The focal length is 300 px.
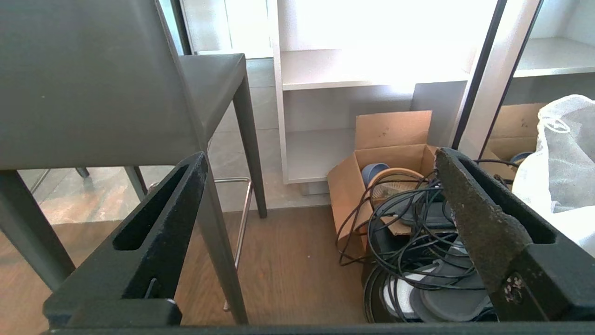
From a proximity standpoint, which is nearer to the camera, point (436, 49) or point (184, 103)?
point (184, 103)

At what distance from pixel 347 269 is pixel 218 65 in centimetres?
64.3

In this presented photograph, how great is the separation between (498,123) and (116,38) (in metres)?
1.014

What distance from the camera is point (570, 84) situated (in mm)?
902

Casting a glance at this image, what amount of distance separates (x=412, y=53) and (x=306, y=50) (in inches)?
13.93

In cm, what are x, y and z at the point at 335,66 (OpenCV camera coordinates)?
(10.9, -30.8, 88.3)

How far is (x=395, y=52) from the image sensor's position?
963 millimetres

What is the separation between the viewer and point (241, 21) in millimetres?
2272

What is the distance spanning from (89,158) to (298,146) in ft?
2.575

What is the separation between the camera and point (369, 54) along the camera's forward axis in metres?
0.961

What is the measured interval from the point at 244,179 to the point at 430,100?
75.0 cm

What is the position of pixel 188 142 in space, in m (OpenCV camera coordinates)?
(-0.146, -0.036, 0.387)

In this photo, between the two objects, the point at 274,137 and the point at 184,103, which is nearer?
the point at 184,103

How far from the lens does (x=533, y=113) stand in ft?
2.939

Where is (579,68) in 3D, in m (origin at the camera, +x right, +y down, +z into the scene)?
(0.767, -0.280, 0.798)

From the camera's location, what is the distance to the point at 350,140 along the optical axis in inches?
45.10

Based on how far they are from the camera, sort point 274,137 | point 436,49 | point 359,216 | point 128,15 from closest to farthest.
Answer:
point 128,15, point 359,216, point 436,49, point 274,137

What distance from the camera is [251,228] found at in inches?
38.88

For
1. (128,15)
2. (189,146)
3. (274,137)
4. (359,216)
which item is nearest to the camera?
(128,15)

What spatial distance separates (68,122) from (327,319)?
0.692 meters

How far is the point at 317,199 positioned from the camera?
107.7cm

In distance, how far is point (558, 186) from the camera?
16.82 inches

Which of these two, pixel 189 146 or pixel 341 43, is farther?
pixel 341 43
